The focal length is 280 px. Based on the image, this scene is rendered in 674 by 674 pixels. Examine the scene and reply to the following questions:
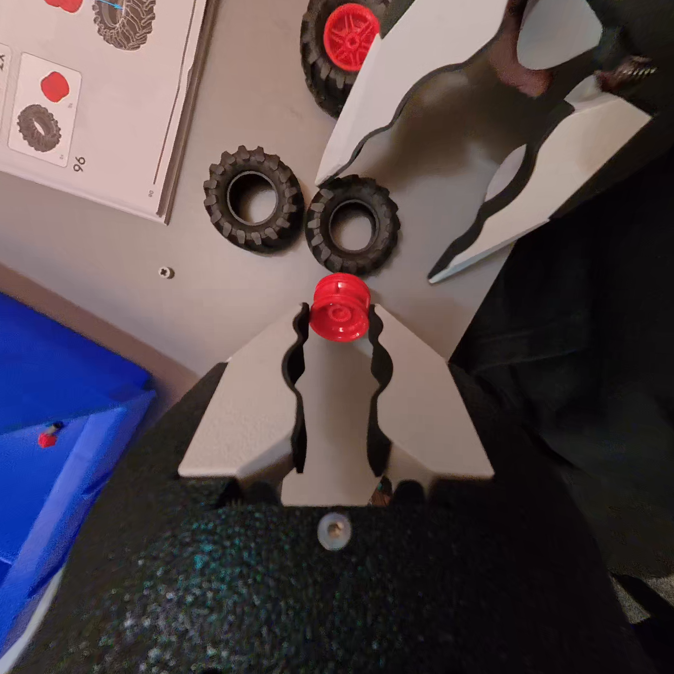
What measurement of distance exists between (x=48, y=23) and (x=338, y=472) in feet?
1.074

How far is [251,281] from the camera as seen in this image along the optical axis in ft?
0.620

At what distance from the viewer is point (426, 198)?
183 millimetres

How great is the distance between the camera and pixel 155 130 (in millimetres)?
169

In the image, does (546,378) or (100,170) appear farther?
(546,378)

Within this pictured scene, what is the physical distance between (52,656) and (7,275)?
241 millimetres

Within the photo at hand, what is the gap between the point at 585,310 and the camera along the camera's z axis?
0.550 ft

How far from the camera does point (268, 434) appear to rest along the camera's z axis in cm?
7.1

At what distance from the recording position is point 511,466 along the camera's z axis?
0.065 m

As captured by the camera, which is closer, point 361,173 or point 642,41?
point 642,41

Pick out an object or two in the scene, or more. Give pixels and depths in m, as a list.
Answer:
- grey table (219, 292): 0.189 m
- red wheel hub (339, 308): 0.142 m
- blue bin (54, 419): 0.115 m
- finished wheel (341, 47): 0.150 m
- open instruction booklet (110, 109): 0.168 m
- hollow black tyre (353, 225): 0.185 m

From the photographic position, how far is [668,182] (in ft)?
0.438

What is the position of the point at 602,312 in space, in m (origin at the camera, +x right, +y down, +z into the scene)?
(0.150, -0.014, 0.160)

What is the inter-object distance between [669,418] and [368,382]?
155 millimetres

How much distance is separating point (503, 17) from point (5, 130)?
0.264 meters

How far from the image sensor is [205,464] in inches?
2.54

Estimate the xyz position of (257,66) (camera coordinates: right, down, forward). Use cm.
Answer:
(-4.8, -16.2, 16.9)
